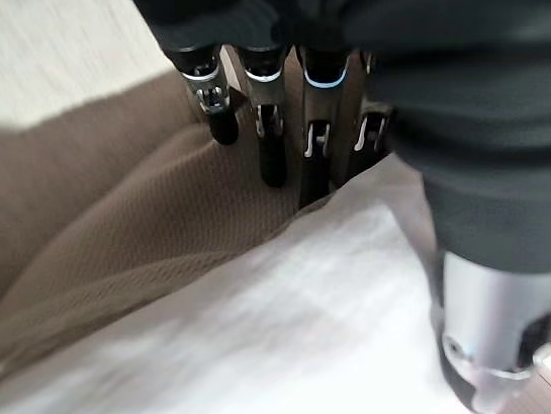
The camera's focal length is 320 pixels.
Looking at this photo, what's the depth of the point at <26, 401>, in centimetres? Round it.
I'd say 7 cm.
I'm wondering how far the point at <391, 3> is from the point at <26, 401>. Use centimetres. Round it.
~11 cm
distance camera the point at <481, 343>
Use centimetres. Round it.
Approximately 8 cm.
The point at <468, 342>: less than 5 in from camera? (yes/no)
Yes.
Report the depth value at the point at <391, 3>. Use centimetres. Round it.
5 cm from the camera.
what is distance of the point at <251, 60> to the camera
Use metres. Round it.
Around 0.11 m.
